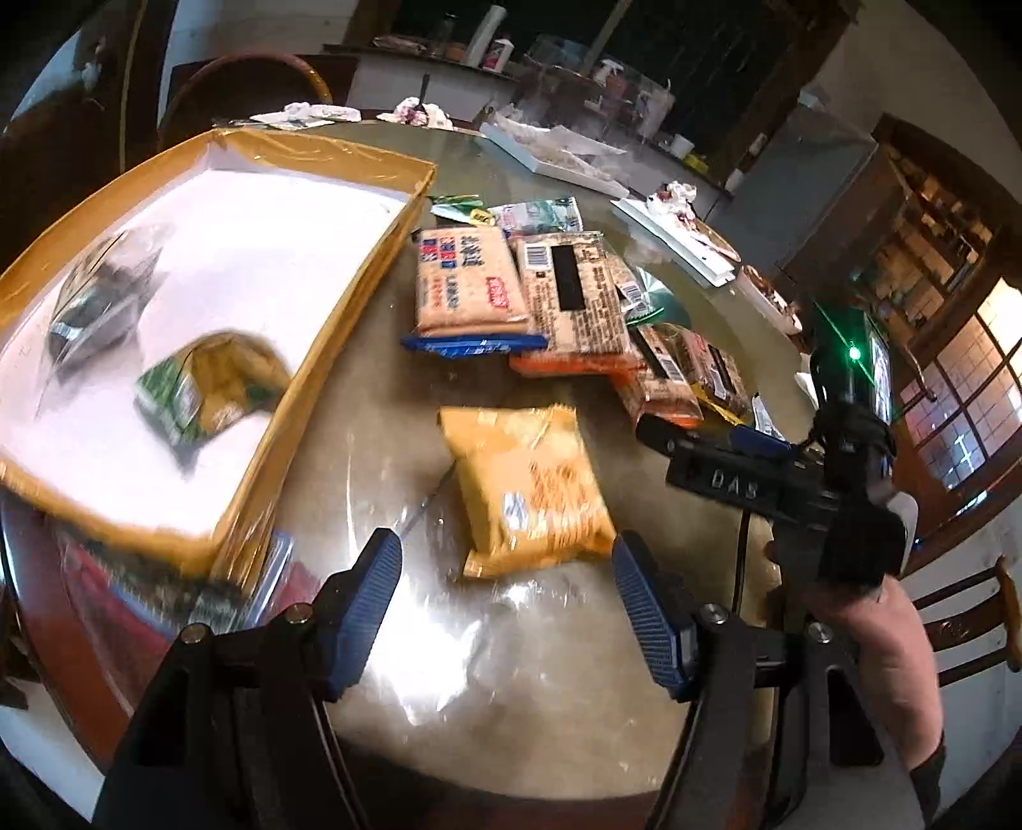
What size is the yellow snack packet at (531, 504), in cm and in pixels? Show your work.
Actual size: about 6.4 cm
Opposite edges: (516, 409), (541, 567)
Apparent size = sqrt((541 - 516)^2 + (567 - 409)^2) = 160 px
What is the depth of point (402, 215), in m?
0.191
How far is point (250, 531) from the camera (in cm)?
9.0
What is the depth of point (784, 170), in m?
1.139
